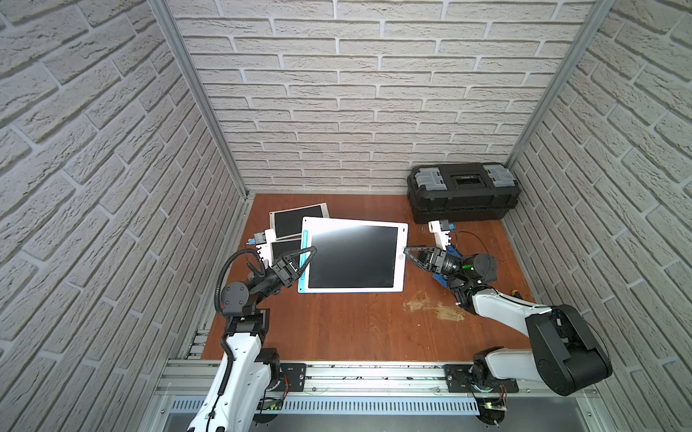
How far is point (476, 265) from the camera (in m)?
0.619
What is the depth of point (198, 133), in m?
0.913
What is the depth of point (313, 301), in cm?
91.2
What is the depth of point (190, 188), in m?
0.868
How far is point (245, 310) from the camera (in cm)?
52.3
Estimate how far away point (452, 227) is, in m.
0.716
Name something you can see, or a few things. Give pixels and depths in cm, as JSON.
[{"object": "black plastic toolbox", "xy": [470, 192], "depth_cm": 103.0}]
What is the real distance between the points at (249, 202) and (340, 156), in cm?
48.6
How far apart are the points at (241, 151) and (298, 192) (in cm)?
30.2
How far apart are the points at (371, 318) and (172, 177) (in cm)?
75.9
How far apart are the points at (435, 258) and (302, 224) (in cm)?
34.3
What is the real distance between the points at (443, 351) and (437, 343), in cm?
2.6
